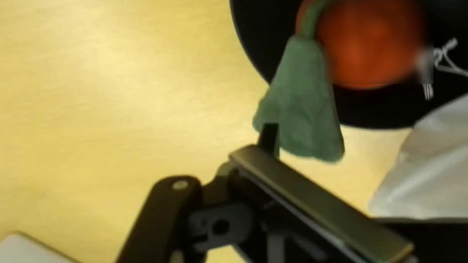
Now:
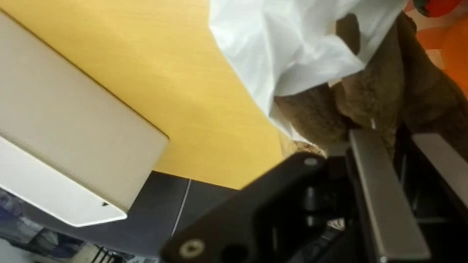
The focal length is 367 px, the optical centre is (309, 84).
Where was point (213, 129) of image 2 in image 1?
out of view
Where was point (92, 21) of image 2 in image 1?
[120, 229]
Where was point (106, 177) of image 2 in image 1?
out of view
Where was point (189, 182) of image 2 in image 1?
out of view
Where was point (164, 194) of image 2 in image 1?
out of view
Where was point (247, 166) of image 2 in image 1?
out of view
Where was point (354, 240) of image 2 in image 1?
on the gripper
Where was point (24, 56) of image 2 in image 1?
out of view
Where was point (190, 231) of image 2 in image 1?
on the gripper
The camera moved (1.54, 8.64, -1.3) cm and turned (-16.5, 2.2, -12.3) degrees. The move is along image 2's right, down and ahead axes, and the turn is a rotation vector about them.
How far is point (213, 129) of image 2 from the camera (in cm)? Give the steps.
In image 1: out of view, so can't triangulate
Estimated depth ≈ 68.9 cm
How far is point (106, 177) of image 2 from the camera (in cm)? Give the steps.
In image 1: out of view, so can't triangulate
Estimated depth ≈ 64.1 cm
